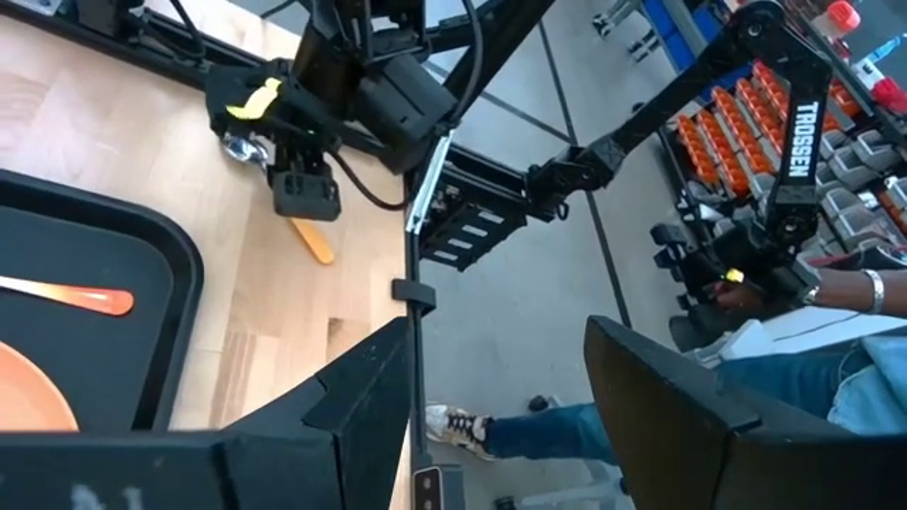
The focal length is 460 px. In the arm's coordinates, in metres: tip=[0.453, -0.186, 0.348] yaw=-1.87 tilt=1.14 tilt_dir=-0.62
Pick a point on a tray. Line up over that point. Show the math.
Tray: at (87, 240)
Going straight down, the gripper lands: below the image
Offset right in the image ≈ -0.158 m
Offset up in the image ≈ 0.197 m
Image right, in the arm's axes = (cos(yaw), sin(yaw)) = (cos(-1.87), sin(-1.87)) = (-0.295, -0.956)
Image up, in the arm's axes = (-sin(yaw), cos(yaw)) = (0.956, -0.295)
Move = offset right * image right + offset up * image up = -0.158 * (-0.295, -0.956) + 0.197 * (0.956, -0.295) = (0.235, 0.093) m
New position = tip + move = (0.453, -0.186) + (0.235, 0.093) = (0.688, -0.093) m
Length of the move = sqrt(0.235^2 + 0.093^2) = 0.253 m
Lined up before moving (within 0.02 m)? 0.253 >= 0.02, so no
